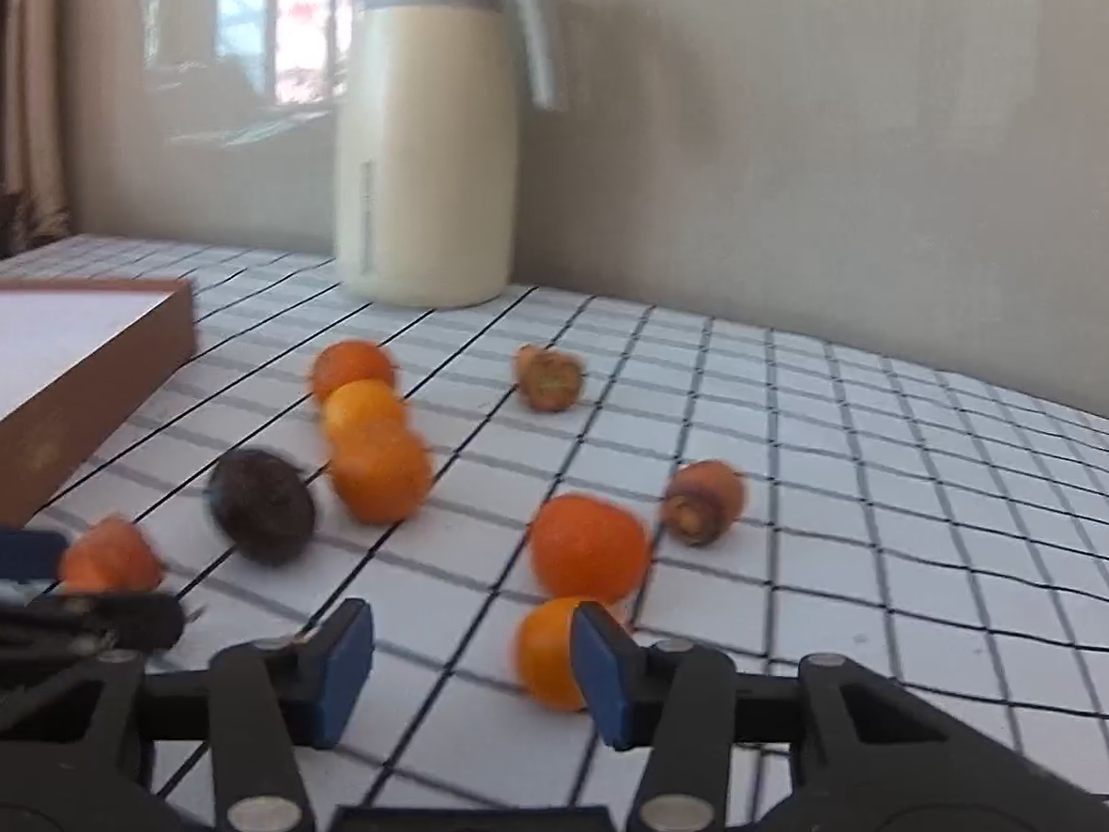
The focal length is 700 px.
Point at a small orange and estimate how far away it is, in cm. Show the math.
Pixel: (547, 665)
Endpoints: (542, 705), (564, 598)
Size in the image = sqrt((564 - 542)^2 + (705 - 598)^2) = 109 px
True size: about 3.0 cm
Distance from the camera = focal length * true size / size in the image = 700 * 3.0 / 109 = 19.3 cm
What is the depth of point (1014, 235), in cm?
41.1
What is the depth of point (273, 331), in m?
0.44
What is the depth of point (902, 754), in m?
0.06
